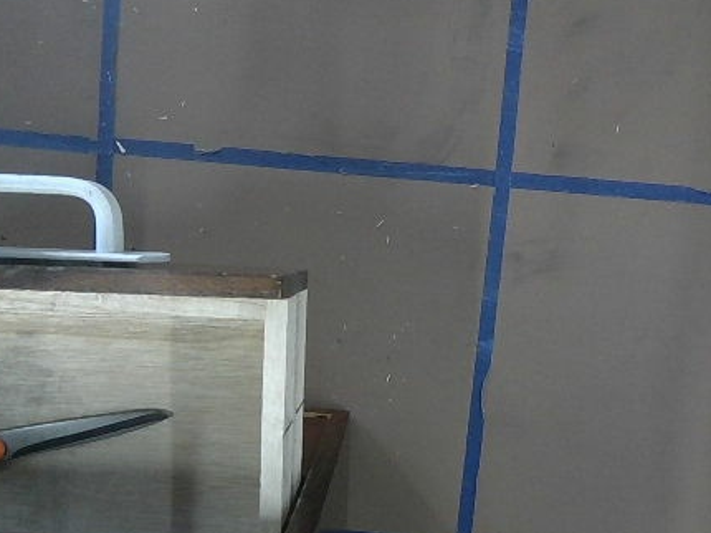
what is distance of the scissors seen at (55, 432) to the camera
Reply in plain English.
The z-distance from the camera to the scissors seen at (55, 432) is 14.4 in.
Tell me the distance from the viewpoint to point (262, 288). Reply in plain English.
In this image, the depth of point (262, 288) is roughly 12.7 in.
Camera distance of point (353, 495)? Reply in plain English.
From the viewpoint of this photo, point (353, 495) is 19.3 in away.
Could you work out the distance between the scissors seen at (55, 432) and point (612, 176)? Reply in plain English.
The Euclidean distance from the scissors seen at (55, 432) to point (612, 176) measures 13.4 in.
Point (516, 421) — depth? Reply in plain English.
Point (516, 421) appears at a camera distance of 18.9 in.
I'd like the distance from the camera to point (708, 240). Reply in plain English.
From where the picture was taken, point (708, 240) is about 18.3 in away.
